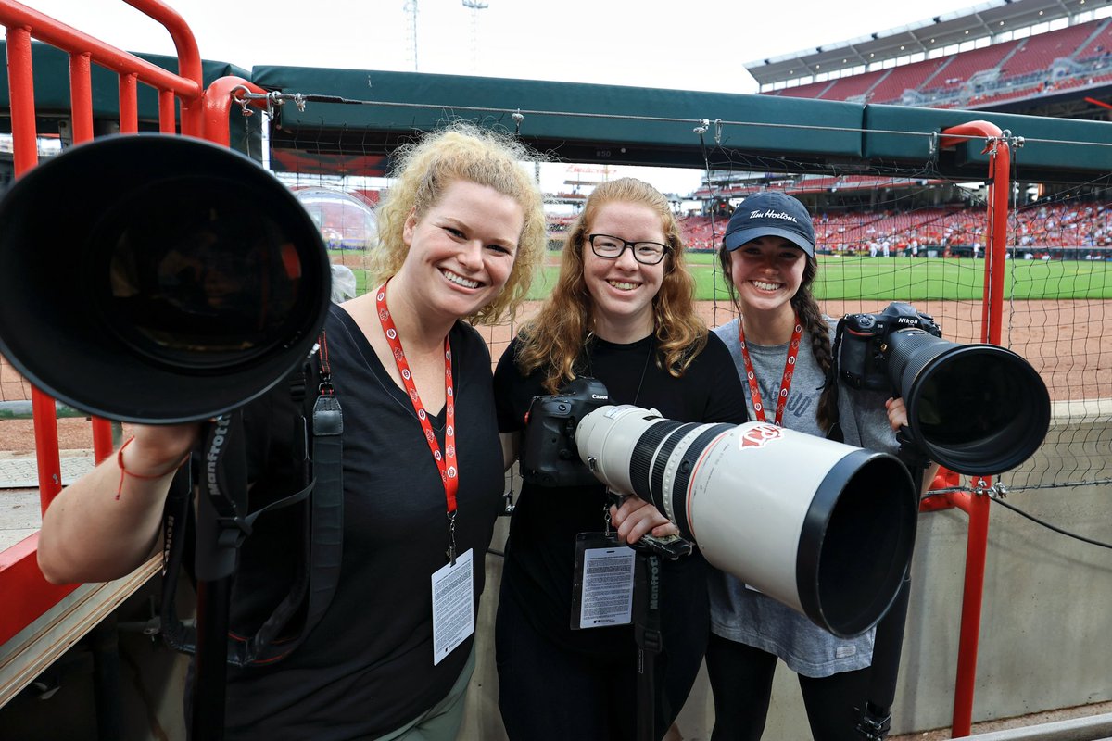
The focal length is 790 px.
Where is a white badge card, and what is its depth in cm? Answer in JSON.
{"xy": [452, 606], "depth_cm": 108.1}
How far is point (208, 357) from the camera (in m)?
0.672
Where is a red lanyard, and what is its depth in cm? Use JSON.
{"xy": [419, 408], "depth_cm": 105.1}
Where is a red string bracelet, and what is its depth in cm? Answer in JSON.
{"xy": [139, 474], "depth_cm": 70.9}
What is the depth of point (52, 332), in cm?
62.4
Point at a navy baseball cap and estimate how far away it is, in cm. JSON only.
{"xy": [771, 221], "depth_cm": 138.2}
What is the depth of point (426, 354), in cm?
113.1
